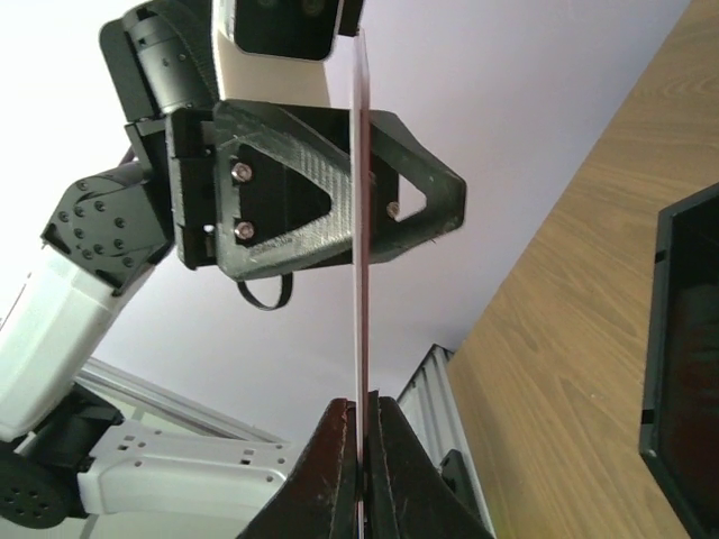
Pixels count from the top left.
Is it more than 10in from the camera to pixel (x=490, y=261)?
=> Yes.
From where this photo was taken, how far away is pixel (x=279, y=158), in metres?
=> The camera is 0.138m from pixel (x=279, y=158).
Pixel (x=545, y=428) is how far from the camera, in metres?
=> 0.376m, roughly.
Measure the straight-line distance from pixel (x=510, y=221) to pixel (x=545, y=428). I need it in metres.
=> 0.310m
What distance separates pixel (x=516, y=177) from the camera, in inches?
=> About 23.0in.
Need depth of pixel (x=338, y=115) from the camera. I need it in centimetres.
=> 18.2cm.
